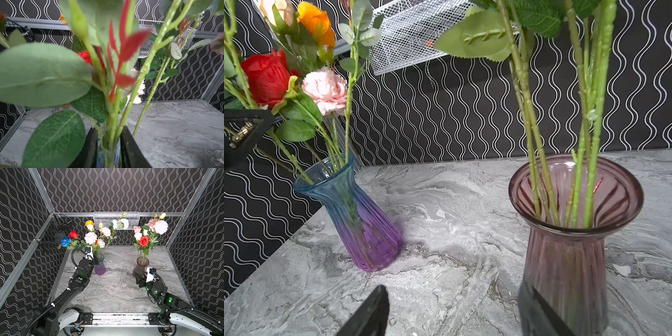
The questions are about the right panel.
<question>How far from the camera would you say the pink vase at pixel (x=567, y=254) is?</question>
<answer>17.6 cm from the camera.</answer>
<question>so is the pink vase at pixel (x=567, y=254) left of the tool tip or what</question>
<answer>Nope</answer>
